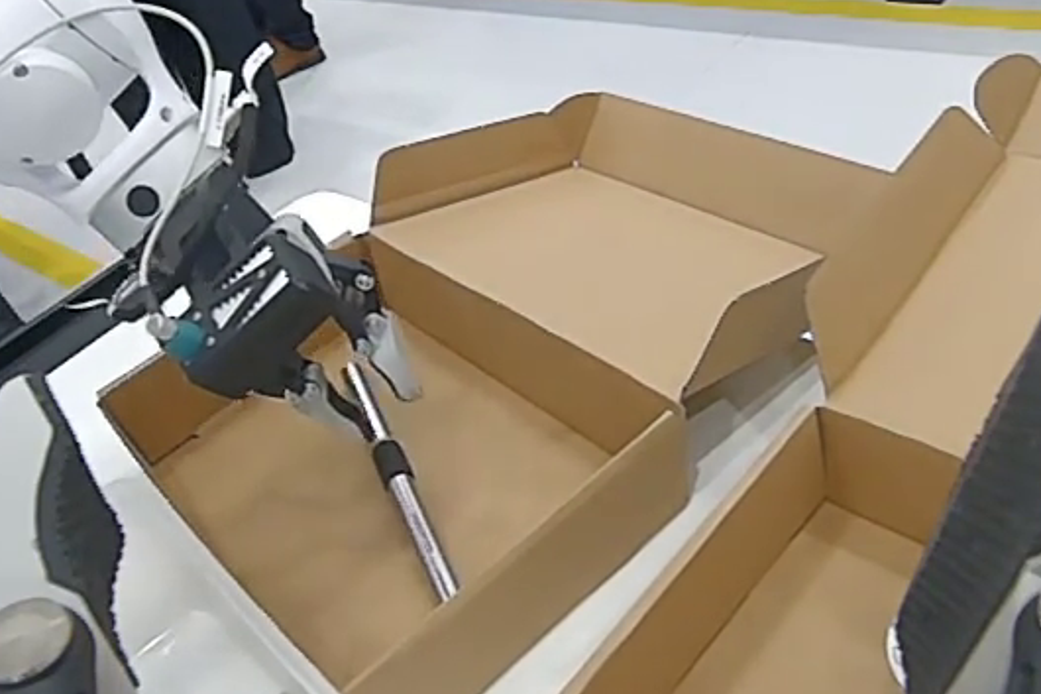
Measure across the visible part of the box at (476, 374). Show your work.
Physical size ≈ 41.4 cm
Edges: (244, 586), (741, 134)
Size in pixels = √((741 - 244)² + (586 - 134)²) = 672 px
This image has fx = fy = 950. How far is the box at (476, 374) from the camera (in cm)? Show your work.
Depth = focal length · physical size / size in pixels = 950 · 41.4 / 672 = 58.5 cm
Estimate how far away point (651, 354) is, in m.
0.550
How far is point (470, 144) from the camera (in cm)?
71.1
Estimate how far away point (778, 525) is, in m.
0.443
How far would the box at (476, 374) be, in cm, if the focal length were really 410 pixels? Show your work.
Depth = focal length · physical size / size in pixels = 410 · 41.4 / 672 = 25.3 cm
